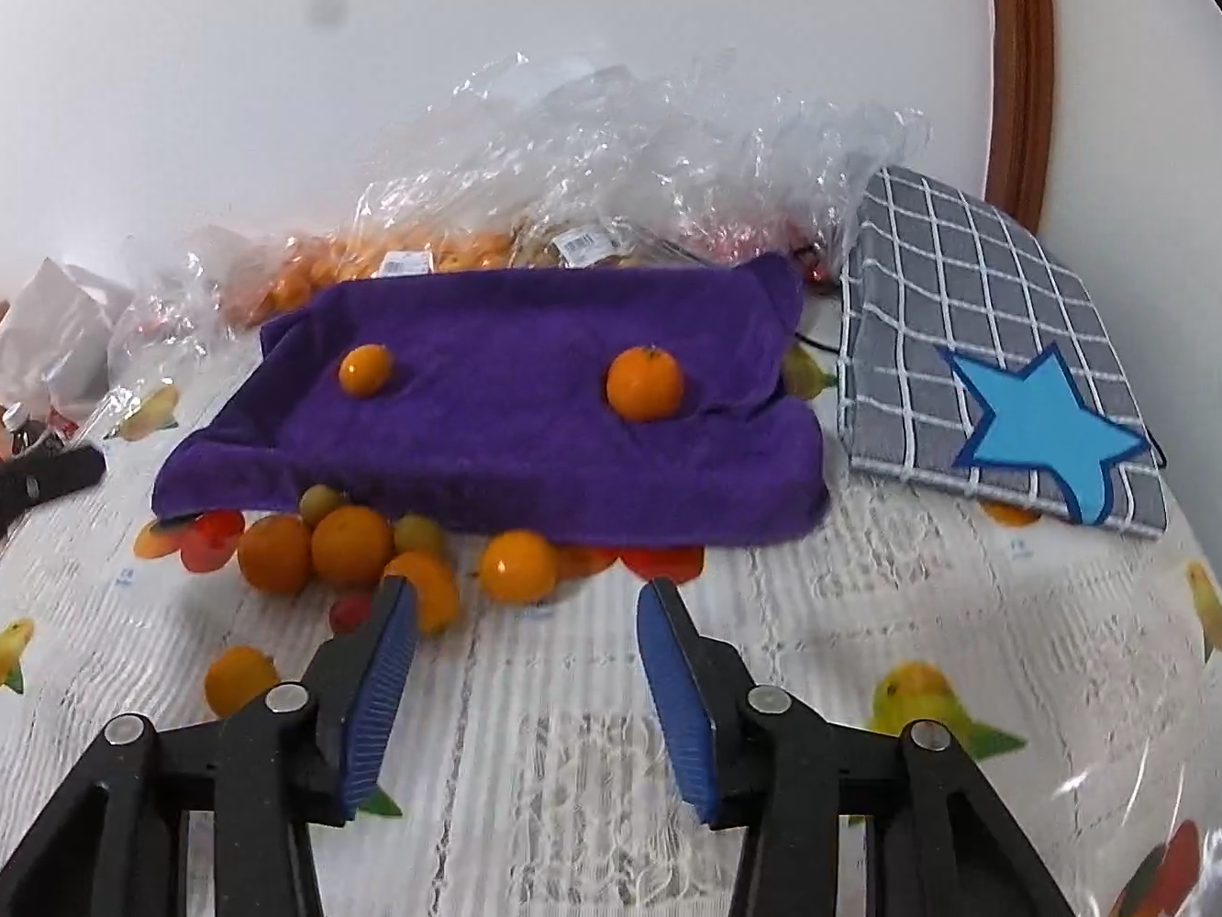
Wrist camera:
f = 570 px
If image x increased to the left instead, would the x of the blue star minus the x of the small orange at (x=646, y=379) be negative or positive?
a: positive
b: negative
b: negative

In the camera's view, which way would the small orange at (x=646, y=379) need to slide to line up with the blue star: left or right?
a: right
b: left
a: right

